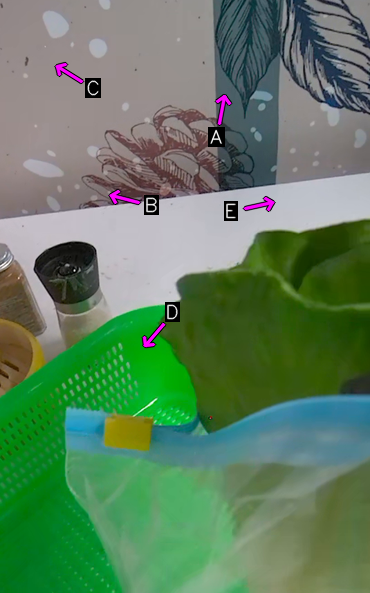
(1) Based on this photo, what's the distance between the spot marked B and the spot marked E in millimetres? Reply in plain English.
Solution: Somewhere around 282 mm.
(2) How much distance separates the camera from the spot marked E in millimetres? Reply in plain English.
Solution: Estimated at 767 mm.
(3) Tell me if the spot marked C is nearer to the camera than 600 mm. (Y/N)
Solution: N
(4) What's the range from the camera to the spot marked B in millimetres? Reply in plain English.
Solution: It's about 906 mm away.
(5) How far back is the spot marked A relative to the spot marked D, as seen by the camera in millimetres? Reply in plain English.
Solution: The spot marked A sits 355 mm further back.
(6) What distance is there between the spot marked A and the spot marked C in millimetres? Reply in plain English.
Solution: I get 236 mm.
